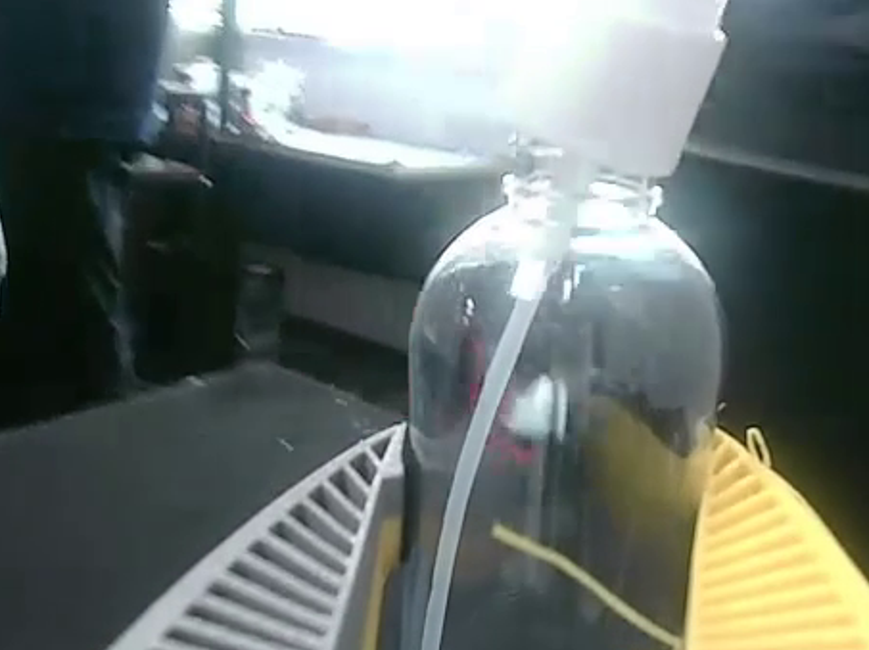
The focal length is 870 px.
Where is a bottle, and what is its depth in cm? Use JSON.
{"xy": [574, 549], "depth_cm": 10.6}
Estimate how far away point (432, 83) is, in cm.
266.4
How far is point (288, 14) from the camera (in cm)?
288.3
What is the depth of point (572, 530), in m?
0.106
